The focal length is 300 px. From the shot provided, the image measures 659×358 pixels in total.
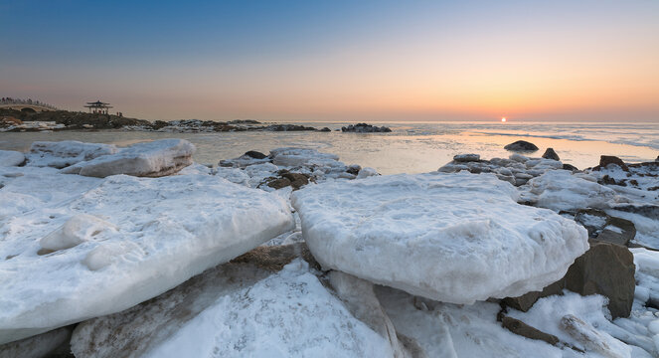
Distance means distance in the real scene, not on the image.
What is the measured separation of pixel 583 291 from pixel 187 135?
109 ft

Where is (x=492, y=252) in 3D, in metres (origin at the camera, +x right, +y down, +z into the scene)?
(1.11, 0.50, 2.07)

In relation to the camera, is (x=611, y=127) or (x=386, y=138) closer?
(x=386, y=138)

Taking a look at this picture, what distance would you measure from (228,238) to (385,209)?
1482 mm

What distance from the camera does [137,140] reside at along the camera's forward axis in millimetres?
21156

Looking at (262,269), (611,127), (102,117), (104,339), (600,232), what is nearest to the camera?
(104,339)

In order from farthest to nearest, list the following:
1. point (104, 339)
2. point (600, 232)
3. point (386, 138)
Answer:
point (386, 138), point (600, 232), point (104, 339)

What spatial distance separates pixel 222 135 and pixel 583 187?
3111cm

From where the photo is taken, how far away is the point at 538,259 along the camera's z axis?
88.9 inches

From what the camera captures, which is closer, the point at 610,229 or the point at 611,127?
the point at 610,229

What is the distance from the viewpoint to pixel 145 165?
564 cm

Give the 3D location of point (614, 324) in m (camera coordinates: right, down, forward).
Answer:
(2.78, 1.42, 2.96)

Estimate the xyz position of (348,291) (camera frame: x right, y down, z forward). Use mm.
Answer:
(148, 885, 2383)

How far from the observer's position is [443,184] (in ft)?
13.0

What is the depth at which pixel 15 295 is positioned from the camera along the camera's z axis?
170cm

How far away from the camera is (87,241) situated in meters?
2.23

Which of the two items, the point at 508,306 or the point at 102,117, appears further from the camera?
the point at 102,117

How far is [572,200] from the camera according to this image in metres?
6.58

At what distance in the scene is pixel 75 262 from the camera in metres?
1.97

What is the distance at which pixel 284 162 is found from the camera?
13805 millimetres

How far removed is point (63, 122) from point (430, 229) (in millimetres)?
48697

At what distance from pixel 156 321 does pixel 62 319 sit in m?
0.54

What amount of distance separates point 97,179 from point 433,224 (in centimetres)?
539
